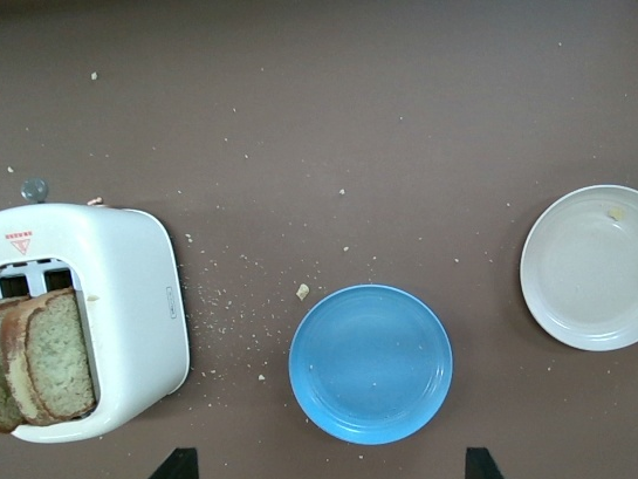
Operator: Which sideways error, left or right from the camera's view, does the gripper have when the white toaster is the reference?
Robot: right
Operator: To slide the white toaster away from the centre of the photo, which side of it should you push on, left or right?
Robot: right
